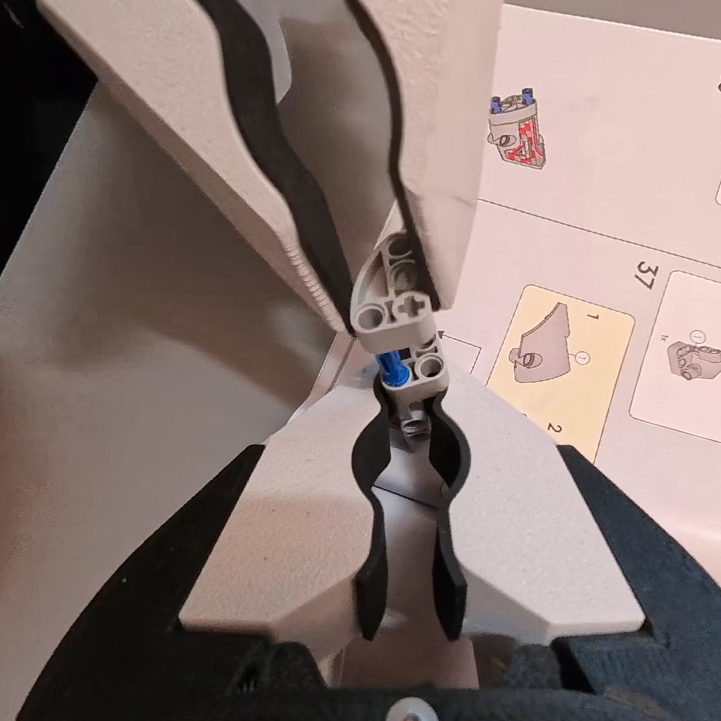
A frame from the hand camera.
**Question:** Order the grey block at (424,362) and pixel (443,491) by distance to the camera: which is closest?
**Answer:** the grey block at (424,362)

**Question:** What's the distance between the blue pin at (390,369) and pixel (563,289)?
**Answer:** 8 centimeters

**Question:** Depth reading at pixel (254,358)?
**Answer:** 17 centimeters

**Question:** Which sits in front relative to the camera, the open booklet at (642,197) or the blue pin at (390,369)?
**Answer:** the blue pin

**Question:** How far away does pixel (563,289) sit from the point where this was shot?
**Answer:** 15 centimeters

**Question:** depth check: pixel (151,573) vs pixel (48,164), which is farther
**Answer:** pixel (48,164)

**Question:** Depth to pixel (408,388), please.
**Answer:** 11 centimeters

